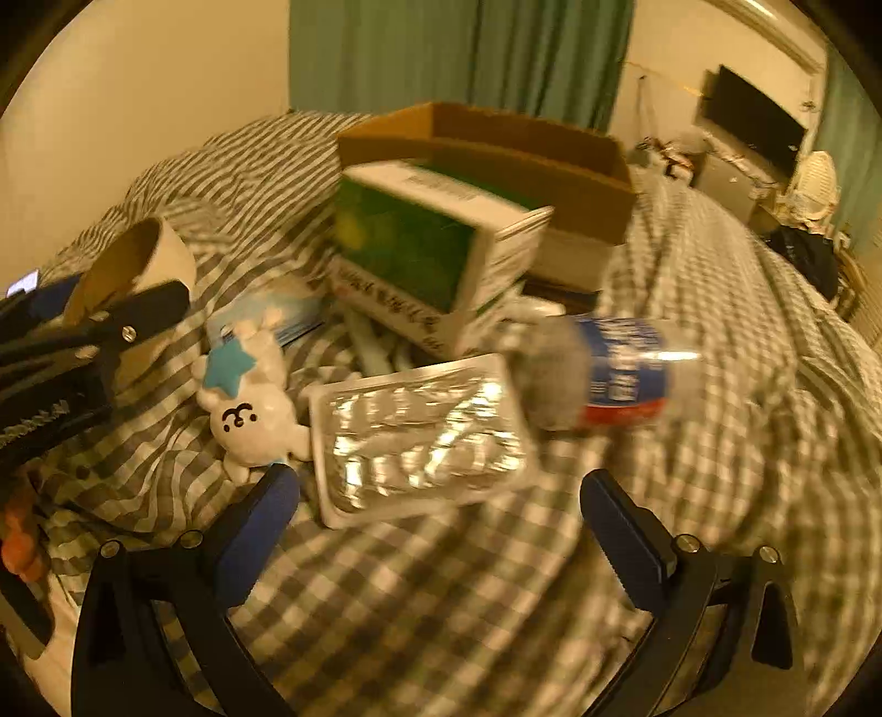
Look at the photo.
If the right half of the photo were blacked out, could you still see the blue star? yes
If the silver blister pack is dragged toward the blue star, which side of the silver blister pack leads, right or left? left
